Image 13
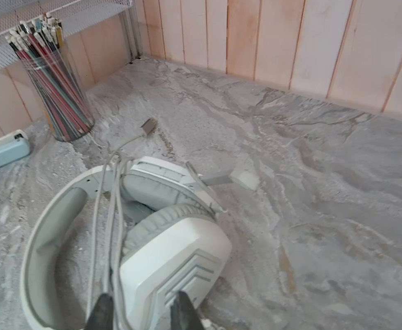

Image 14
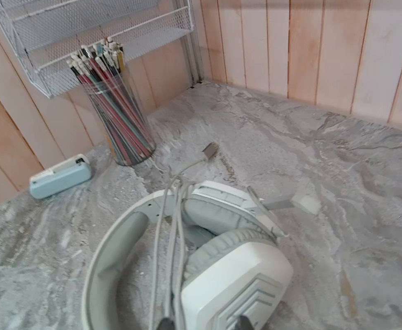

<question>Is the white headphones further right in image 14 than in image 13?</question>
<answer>yes</answer>
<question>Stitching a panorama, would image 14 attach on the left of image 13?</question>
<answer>yes</answer>
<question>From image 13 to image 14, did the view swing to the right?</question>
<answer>no</answer>
